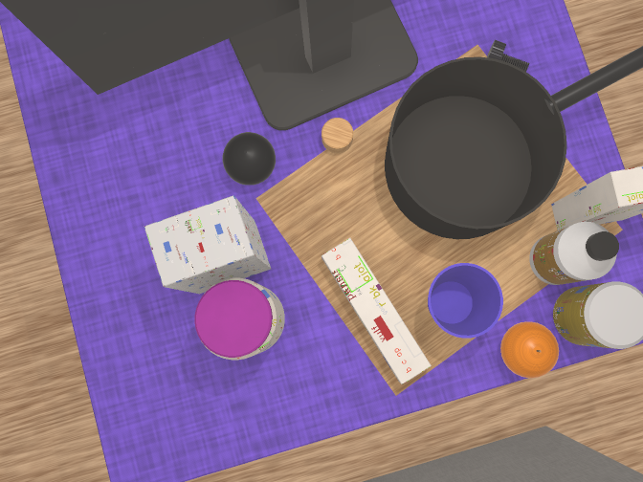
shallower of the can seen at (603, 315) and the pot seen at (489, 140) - The can
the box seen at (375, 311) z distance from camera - 772 mm
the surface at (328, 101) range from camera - 835 mm
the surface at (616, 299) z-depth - 695 mm
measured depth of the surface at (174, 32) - 653 mm
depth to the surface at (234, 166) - 776 mm
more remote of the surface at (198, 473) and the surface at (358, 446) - The surface at (358, 446)
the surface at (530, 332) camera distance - 746 mm
